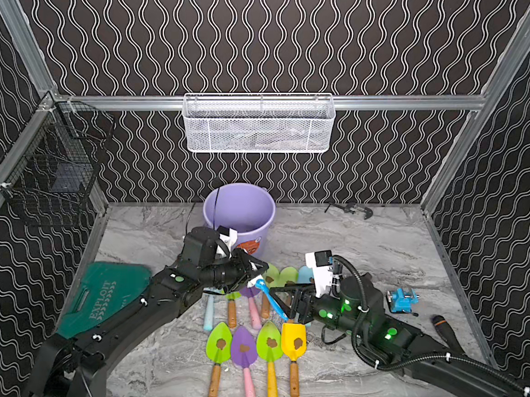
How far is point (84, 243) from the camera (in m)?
1.154
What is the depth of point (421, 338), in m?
0.568
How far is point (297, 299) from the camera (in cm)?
66.3
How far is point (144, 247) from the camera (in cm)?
111.4
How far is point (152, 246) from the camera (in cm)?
111.5
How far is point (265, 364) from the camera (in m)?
0.874
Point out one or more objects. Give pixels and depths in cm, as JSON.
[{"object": "lime front trowel wooden handle", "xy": [219, 343], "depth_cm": 90.5}, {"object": "small blue clamp tool", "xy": [402, 298], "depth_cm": 92.8}, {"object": "lime front trowel yellow handle", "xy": [269, 341], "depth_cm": 90.7}, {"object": "black orange screwdriver handle", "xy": [441, 329], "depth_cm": 90.9}, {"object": "green plastic tool case", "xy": [104, 281], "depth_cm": 96.9}]
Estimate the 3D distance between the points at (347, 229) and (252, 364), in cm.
56.7
